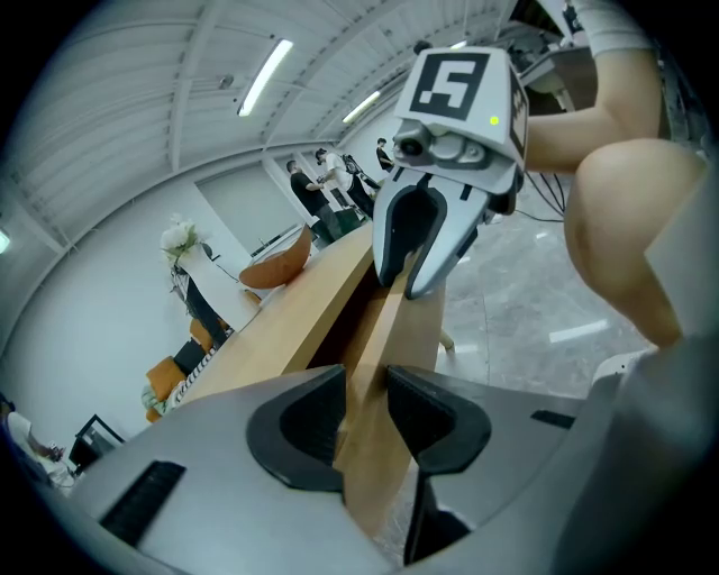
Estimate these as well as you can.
- what is distance of the panel at 376,338 to the camera
[meters] A rough figure will do.
= 0.12
- Please report the distance between the lens and point 283,261. [meters] A rough figure will do.
= 0.36
- Can you tell how far point 444,181 is from the camera, in meters? A rough figure will do.
= 0.11
